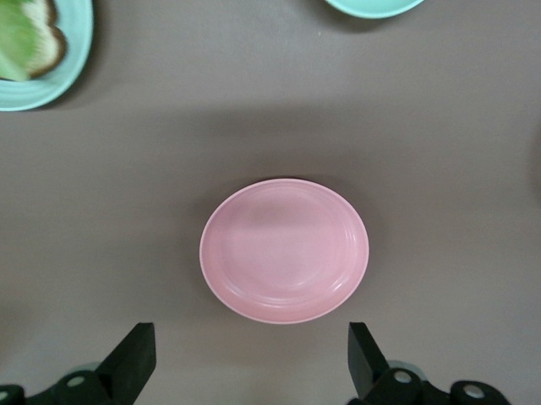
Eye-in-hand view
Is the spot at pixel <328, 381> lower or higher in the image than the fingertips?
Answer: The spot at pixel <328, 381> is lower in the image.
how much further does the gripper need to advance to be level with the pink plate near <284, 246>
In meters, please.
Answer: Still 0.240 meters.
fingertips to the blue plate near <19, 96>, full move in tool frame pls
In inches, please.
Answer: Go 9.4 inches left, 6.1 inches up and 6.6 inches forward.
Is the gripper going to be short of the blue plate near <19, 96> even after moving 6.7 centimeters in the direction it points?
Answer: yes
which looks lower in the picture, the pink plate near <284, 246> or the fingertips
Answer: The fingertips are lower in the picture.
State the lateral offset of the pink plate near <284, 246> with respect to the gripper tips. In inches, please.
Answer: 0.9 inches right, roughly.
